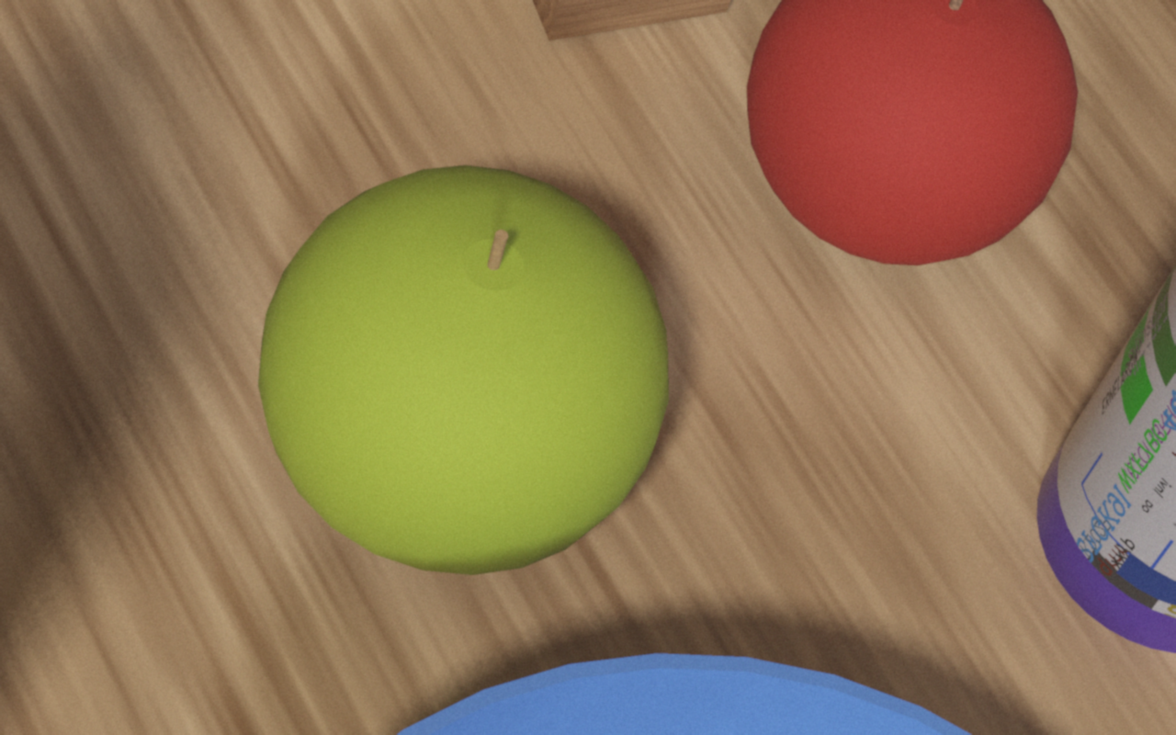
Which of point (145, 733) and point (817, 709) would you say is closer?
point (817, 709)

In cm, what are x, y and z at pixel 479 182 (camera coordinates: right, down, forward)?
(-2.2, -3.7, 56.3)

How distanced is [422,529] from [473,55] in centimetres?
16.1

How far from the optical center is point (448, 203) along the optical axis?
555mm

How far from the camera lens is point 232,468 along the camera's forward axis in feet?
1.971

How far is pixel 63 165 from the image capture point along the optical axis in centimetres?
63.4

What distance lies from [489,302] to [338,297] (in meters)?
0.030

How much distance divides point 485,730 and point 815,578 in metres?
0.121

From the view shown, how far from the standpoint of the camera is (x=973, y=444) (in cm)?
63.9

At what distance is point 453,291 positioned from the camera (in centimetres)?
54.2

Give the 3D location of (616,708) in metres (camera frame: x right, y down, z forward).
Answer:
(0.005, 0.064, 0.526)

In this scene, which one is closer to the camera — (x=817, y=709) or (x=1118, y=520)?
(x=817, y=709)

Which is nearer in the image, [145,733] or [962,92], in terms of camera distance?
[145,733]

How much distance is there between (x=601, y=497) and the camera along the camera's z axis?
56.0 centimetres

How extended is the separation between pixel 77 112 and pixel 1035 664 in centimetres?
24.9

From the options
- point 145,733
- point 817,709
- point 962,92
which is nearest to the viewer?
point 817,709

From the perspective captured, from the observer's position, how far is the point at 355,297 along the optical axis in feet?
1.788

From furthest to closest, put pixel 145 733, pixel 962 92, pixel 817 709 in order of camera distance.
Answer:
pixel 962 92
pixel 145 733
pixel 817 709

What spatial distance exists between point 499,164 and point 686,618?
122 mm

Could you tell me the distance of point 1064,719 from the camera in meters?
0.605

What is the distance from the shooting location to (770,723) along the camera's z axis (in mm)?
533

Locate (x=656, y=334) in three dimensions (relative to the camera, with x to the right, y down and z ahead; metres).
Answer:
(0.014, -0.007, 0.566)

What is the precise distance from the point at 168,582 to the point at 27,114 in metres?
0.124
